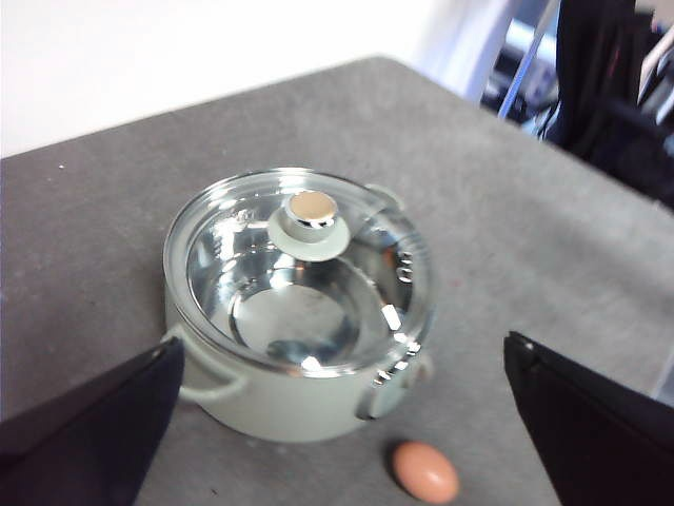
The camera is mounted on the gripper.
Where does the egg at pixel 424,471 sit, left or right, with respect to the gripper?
right

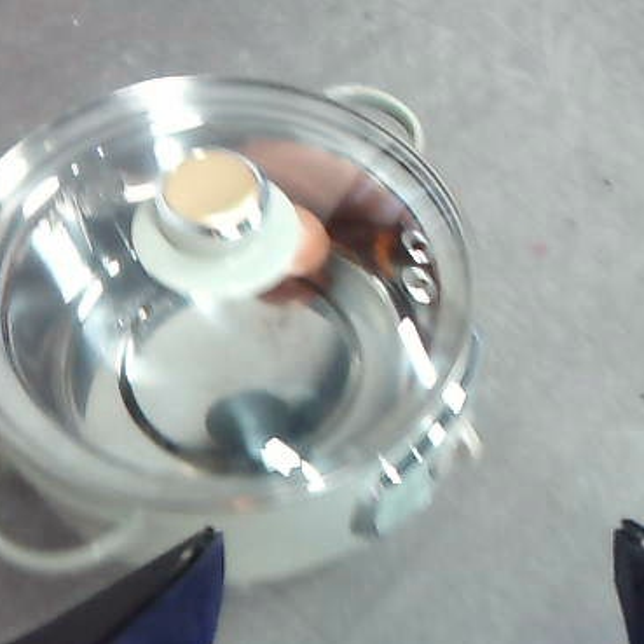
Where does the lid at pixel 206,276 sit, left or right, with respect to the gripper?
left

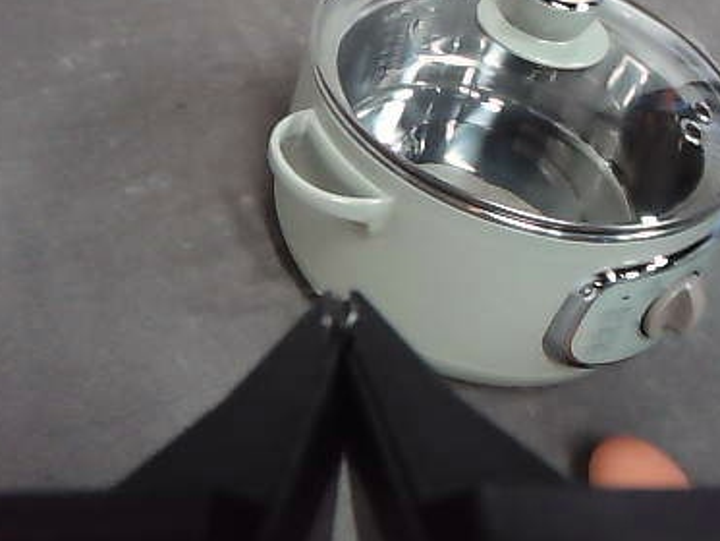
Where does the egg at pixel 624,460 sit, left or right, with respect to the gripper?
right

